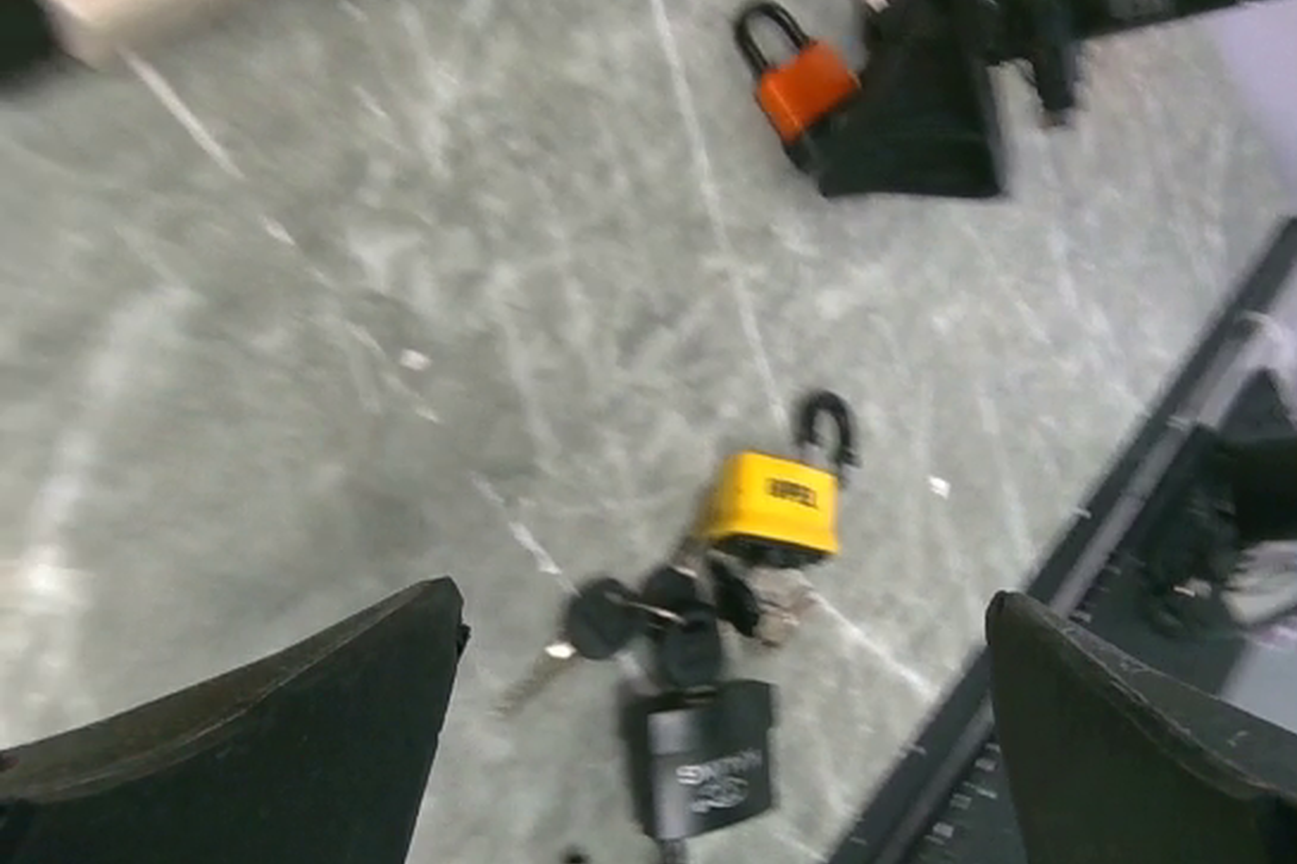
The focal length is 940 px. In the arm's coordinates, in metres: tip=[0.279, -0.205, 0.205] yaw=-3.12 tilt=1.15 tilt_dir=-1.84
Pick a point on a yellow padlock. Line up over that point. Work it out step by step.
Yellow padlock: pixel (769, 515)
Where the gripper would land: (432, 640)
Gap right in the image ≈ 0.115 m
Gap up in the image ≈ 0.050 m
Image right, in the arm's axes = (cos(yaw), sin(yaw)) = (cos(-3.12), sin(-3.12)) = (-1.000, -0.022)
Image up, in the arm's axes = (-sin(yaw), cos(yaw)) = (0.022, -1.000)
Move = gap right × image right + gap up × image up = 0.115 × (-1.000, -0.022) + 0.050 × (0.022, -1.000) = (-0.114, -0.053) m
New position = tip + move = (0.279, -0.205) + (-0.114, -0.053) = (0.165, -0.258) m
Distance to move = √((-0.114)² + (-0.053)²) = 0.126 m
Lined up already (within 0.02 m)? 0.126 ≥ 0.02, so no
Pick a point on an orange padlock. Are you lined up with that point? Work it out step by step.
Orange padlock: pixel (800, 89)
Where the gripper would land: (432, 640)
Gap right in the image ≈ 0.129 m
Gap up in the image ≈ 0.235 m
Image right, in the arm's axes = (cos(yaw), sin(yaw)) = (cos(-3.12), sin(-3.12)) = (-1.000, -0.022)
Image up, in the arm's axes = (-sin(yaw), cos(yaw)) = (0.022, -1.000)
Move = gap right × image right + gap up × image up = 0.129 × (-1.000, -0.022) + 0.235 × (0.022, -1.000) = (-0.124, -0.238) m
New position = tip + move = (0.279, -0.205) + (-0.124, -0.238) = (0.155, -0.443) m
Distance to move = √((-0.124)² + (-0.238)²) = 0.268 m
Lined up (within 0.02 m)? 0.268 ≥ 0.02, so no
